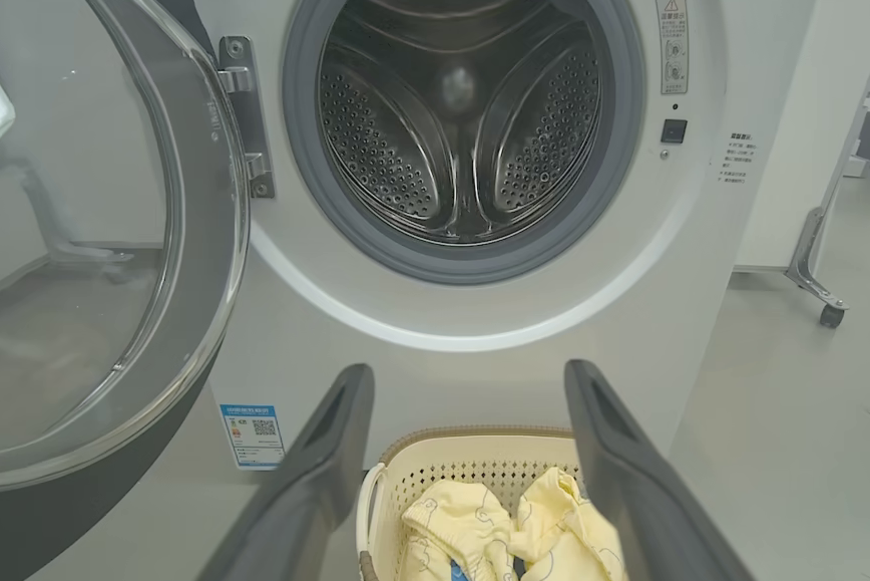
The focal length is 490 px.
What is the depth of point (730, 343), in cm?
105.0
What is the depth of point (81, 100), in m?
0.279
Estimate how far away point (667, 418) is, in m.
0.629
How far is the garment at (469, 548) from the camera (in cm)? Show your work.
True span ≈ 10.5 cm
Edge pixels: (408, 545), (508, 551)
Apparent span = √((508 - 408)² + (551 - 545)²) = 100 px
Depth = focal length · true span / apparent span = 490 · 10.5 / 100 = 51.5 cm
